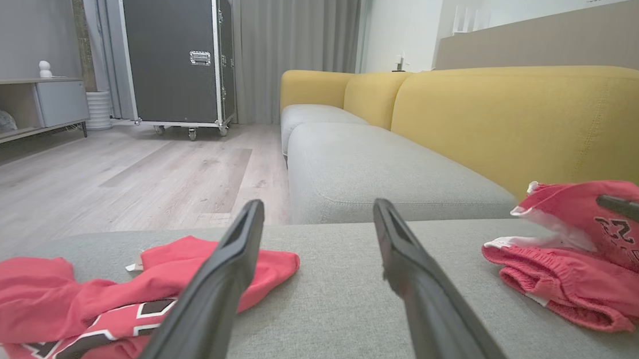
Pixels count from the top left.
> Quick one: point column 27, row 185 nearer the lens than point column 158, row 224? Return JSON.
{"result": false}
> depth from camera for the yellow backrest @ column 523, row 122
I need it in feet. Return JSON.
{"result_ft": 2.6}
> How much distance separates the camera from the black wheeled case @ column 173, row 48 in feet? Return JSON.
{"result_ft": 7.2}
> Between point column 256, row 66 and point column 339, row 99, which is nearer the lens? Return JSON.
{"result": "point column 339, row 99"}
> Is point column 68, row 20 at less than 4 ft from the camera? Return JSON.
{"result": false}
